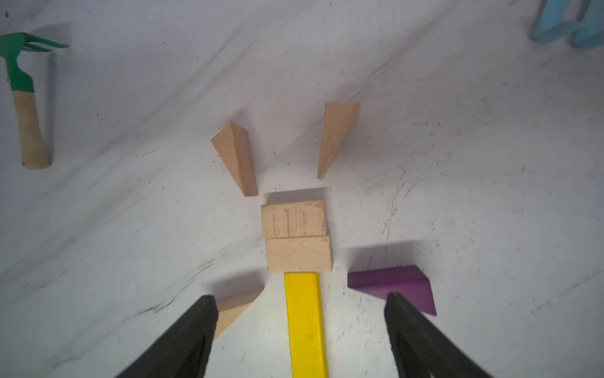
> how far do the fingers have to go forward to get to the purple wedge at [392, 284]
Give it in m.
0.050m
> how far do the fingers have to go forward to get to the long yellow stick at [305, 327]
Give it in m.
0.054m
> left/right + up/down from the gripper axis to the long yellow stick at [305, 327]
Give it in m.
0.005m to the right, 0.101m down
> For alignment with the purple wedge at [392, 284], is a left correction of the hand required?
no
